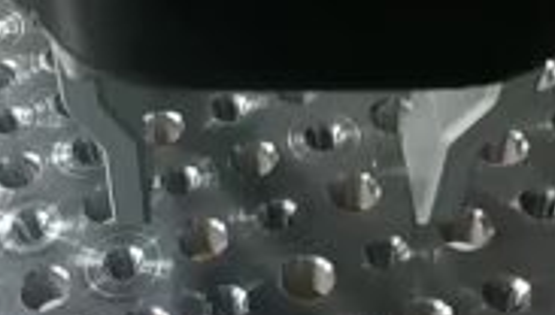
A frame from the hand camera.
- measured depth of the surface at [386, 243]: 16 centimeters.
- estimated 3D distance, the surface at [538, 313] to the surface at [256, 149]: 6 centimeters.
- distance from camera to the surface at [250, 201]: 17 centimeters.
- the surface at [538, 313] depth from viewpoint: 15 centimeters.
- the surface at [365, 159] depth estimate: 17 centimeters.
- the surface at [517, 301] z-depth: 15 centimeters.
- depth reading for the surface at [256, 149]: 17 centimeters.
